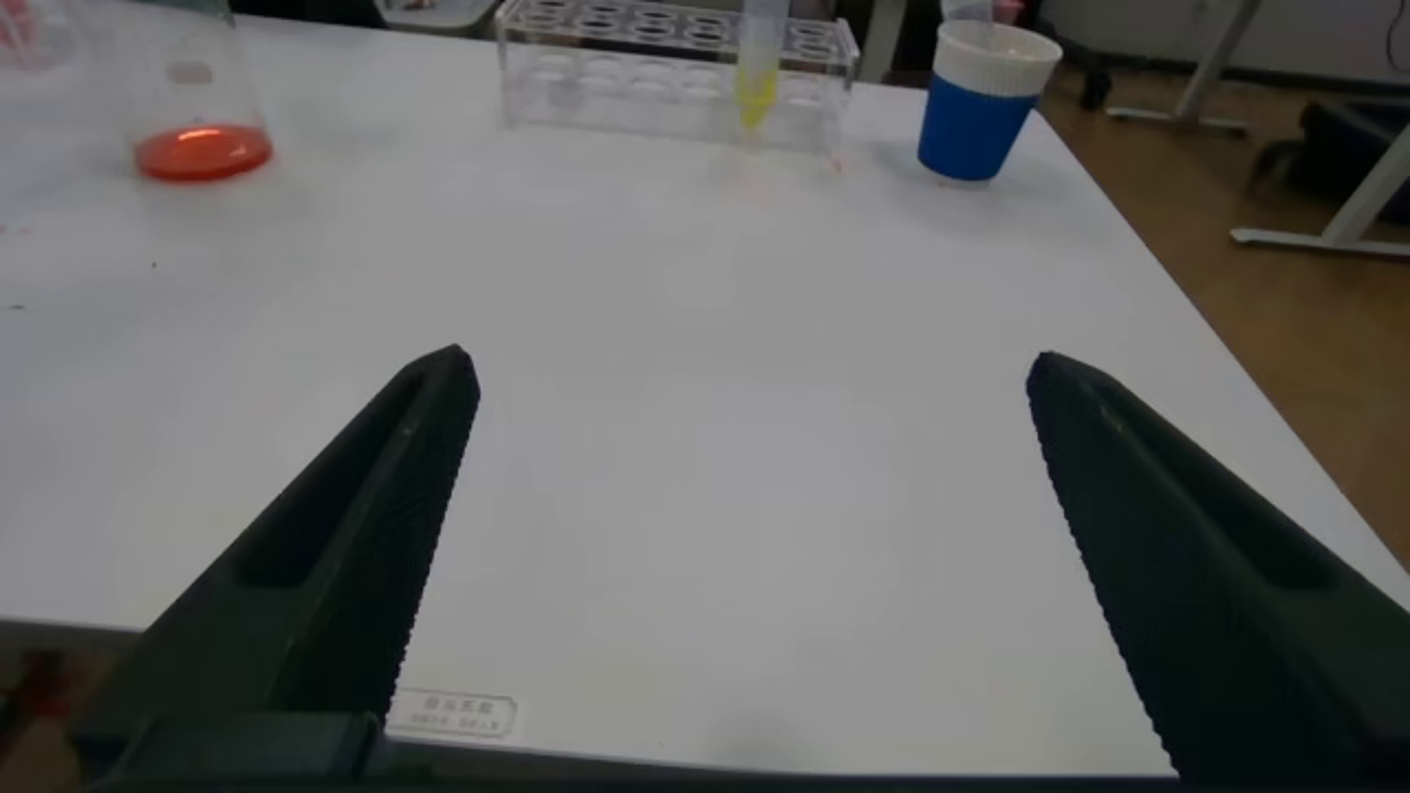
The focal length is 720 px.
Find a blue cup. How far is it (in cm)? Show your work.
Pixel: (996, 58)
Opposite edges: (930, 93), (1030, 111)
Apparent span = √((1030 - 930)² + (111 - 93)²) = 102 px
Physical span ≈ 6.4 cm
Depth = focal length × physical span / apparent span = 720 × 6.4 / 102 = 45.2 cm
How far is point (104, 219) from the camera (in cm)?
38.2
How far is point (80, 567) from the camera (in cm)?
23.5
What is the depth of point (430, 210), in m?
0.417
